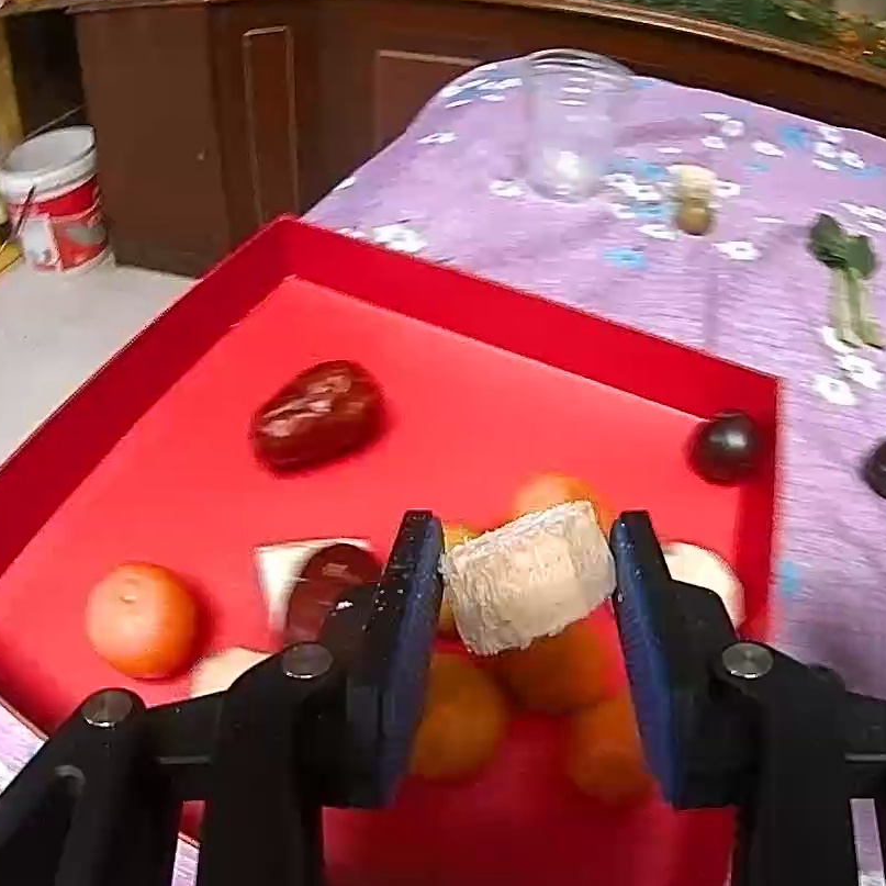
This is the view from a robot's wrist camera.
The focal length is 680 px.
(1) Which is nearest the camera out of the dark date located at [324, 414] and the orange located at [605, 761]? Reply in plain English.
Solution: The dark date located at [324, 414] and the orange located at [605, 761] differ in depth, and the closer of them is the orange.
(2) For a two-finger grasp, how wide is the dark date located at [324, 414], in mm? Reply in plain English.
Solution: To fit around the dark date located at [324, 414], the fingers should spread 32 millimeters.
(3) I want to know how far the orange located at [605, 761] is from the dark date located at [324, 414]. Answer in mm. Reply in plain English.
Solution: The actual distance between the orange located at [605, 761] and the dark date located at [324, 414] is close to 142 millimeters.
